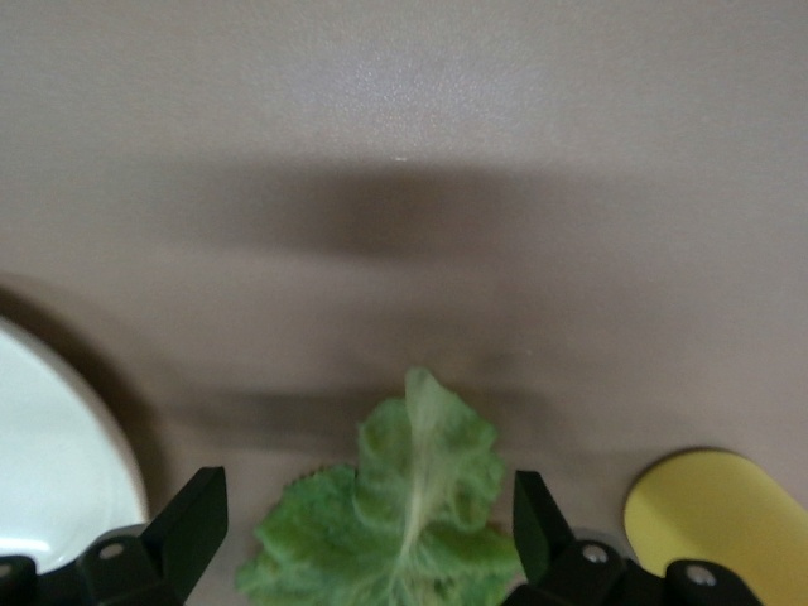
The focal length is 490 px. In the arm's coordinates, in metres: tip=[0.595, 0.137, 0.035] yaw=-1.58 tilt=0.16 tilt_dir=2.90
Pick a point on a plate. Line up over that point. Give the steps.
Plate: at (71, 485)
Going straight down, the gripper lands at: (381, 436)
Error right in the image ≈ -0.134 m
Error up in the image ≈ -0.027 m
Image right, in the arm's axes = (cos(yaw), sin(yaw)) = (cos(-1.58), sin(-1.58)) = (-0.009, -1.000)
Image up, in the arm's axes = (-sin(yaw), cos(yaw)) = (1.000, -0.009)
Move = error right × image right + error up × image up = -0.134 × (-0.009, -1.000) + (-0.027) × (1.000, -0.009) = (-0.026, 0.134) m
Target = tip + move = (0.595, 0.137) + (-0.026, 0.134) = (0.569, 0.271) m
Distance to move = √((-0.026)² + 0.134²) = 0.136 m
Lined up before the move (within 0.02 m)? 0.136 ≥ 0.02, so no
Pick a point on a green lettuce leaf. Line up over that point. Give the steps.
Green lettuce leaf: at (392, 530)
Going straight down, the gripper lands at: (381, 436)
Error right in the image ≈ 0.004 m
Error up in the image ≈ -0.040 m
Image right, in the arm's axes = (cos(yaw), sin(yaw)) = (cos(-1.58), sin(-1.58)) = (-0.009, -1.000)
Image up, in the arm's axes = (-sin(yaw), cos(yaw)) = (1.000, -0.009)
Move = error right × image right + error up × image up = 0.004 × (-0.009, -1.000) + (-0.040) × (1.000, -0.009) = (-0.040, -0.004) m
Target = tip + move = (0.595, 0.137) + (-0.040, -0.004) = (0.555, 0.133) m
Distance to move = √((-0.040)² + (-0.004)²) = 0.040 m
Lined up before the move (within 0.02 m)? 0.040 ≥ 0.02, so no
